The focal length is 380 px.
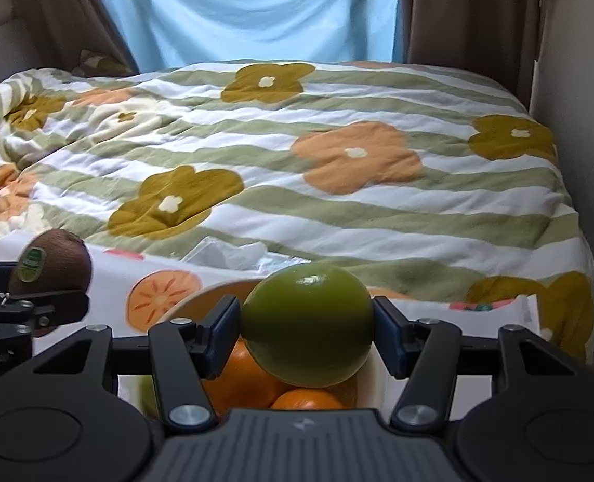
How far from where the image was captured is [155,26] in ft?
4.746

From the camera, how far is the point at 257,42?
145.2 cm

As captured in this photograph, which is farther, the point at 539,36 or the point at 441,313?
the point at 539,36

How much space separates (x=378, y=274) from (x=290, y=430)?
0.563 meters

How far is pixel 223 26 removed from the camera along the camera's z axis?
1418mm

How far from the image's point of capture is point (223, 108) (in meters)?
1.063

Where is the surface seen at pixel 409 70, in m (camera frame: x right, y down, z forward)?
(0.351, -0.529, 1.090)

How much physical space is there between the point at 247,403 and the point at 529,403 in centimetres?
22.6

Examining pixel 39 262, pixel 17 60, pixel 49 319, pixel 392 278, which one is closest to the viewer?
pixel 49 319

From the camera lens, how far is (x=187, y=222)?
73.6 centimetres

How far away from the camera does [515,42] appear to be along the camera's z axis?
106.9 cm

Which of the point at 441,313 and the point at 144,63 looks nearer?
the point at 441,313

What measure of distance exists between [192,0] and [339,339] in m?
1.665

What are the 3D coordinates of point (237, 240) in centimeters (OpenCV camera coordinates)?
(-10.5, -0.1, 67.9)

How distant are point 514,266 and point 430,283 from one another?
0.157 metres

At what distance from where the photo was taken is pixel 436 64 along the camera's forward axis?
1.239 meters

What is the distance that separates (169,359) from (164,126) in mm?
1084

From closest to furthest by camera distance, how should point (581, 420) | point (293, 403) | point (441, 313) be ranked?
point (581, 420) → point (293, 403) → point (441, 313)

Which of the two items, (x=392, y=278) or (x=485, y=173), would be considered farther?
(x=485, y=173)

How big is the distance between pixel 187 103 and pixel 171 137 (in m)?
0.190

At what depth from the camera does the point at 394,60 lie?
1.375 meters

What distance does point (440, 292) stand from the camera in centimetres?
56.4

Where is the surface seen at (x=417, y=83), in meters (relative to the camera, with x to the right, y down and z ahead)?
(0.353, -0.457, 1.027)
